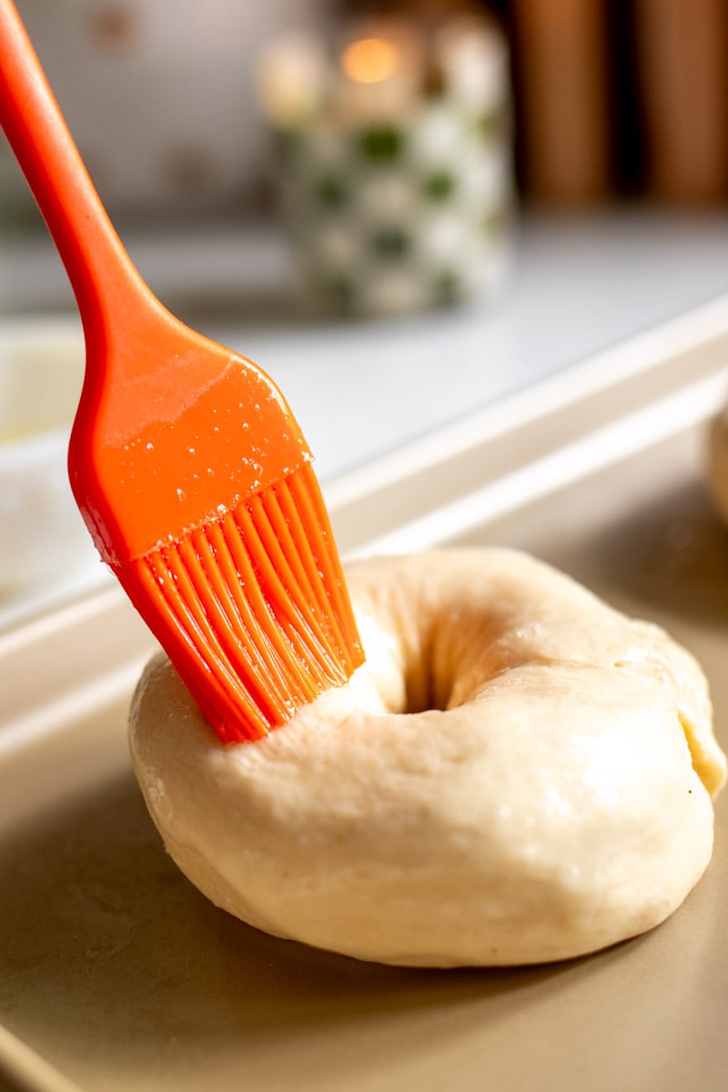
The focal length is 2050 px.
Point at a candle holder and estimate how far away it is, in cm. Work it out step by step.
Pixel: (393, 164)
Edges: (384, 24), (404, 310)
Apparent size = √((404 − 384)² + (310 − 24)²) = 287 px
Actual size ≈ 9.6 cm
Depth = focal length × actual size ÷ apparent size = 2050 × 9.6 ÷ 287 = 68.6 cm
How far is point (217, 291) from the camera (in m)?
0.79
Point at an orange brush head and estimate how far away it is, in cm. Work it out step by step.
Pixel: (213, 524)
Edges: (154, 311), (291, 711)
Apparent size = √((291 − 154)² + (711 − 311)²) = 423 px
Actual size ≈ 7.9 cm
Depth = focal length × actual size ÷ apparent size = 2050 × 7.9 ÷ 423 = 38.3 cm
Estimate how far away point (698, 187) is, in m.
0.81
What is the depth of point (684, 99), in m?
0.77
